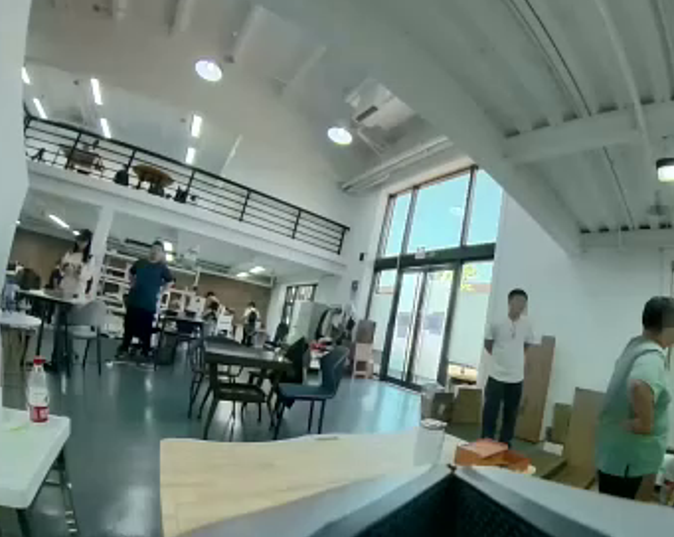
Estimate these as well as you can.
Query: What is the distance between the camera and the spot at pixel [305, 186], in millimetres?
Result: 7018 mm
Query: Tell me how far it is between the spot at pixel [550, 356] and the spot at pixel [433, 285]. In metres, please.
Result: 2.582 m
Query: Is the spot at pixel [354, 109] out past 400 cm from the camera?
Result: Yep
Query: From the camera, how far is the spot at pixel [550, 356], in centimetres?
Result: 260.0 cm
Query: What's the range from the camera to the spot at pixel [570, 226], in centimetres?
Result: 251.8 cm
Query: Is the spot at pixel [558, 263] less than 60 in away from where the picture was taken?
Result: Nope
